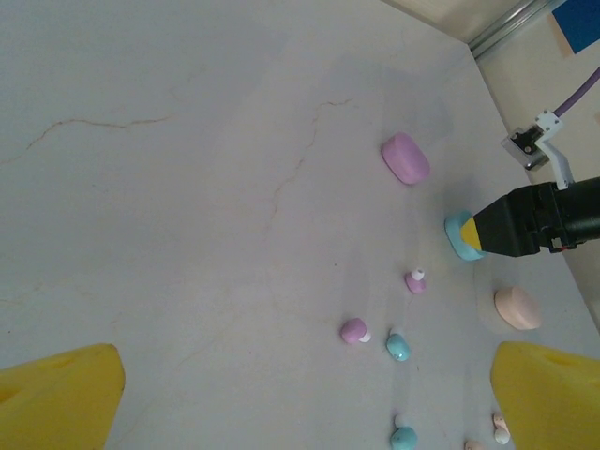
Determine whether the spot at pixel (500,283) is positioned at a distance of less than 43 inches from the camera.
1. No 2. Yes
2
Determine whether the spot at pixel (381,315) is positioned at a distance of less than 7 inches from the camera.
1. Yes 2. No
2
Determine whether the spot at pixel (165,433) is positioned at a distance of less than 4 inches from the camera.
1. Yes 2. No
2
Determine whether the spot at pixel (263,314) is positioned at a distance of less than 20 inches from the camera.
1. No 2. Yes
2
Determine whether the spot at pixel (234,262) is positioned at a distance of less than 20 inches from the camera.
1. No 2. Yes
2
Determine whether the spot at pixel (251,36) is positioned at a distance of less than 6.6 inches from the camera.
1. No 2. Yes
1
